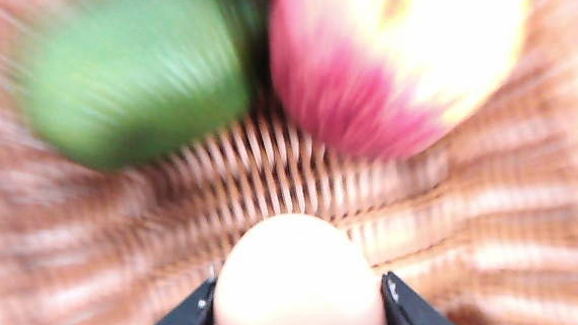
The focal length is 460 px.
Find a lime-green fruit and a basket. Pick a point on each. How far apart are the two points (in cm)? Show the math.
Lime-green fruit: pixel (142, 72), depth ≈ 13.5 cm
Basket: pixel (495, 221), depth ≈ 17.4 cm
Gap across the image ≈ 12.9 cm
Depth gap = 17.4 − 13.5 = 3.9 cm
Total distance = √(gap across the image² + depth gap²) = √(12.9² + 3.9²) = 13.5 cm
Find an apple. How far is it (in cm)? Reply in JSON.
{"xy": [396, 33], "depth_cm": 11.9}
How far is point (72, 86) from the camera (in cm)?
13.4
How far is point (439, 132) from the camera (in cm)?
13.8
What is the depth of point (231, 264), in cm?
11.0
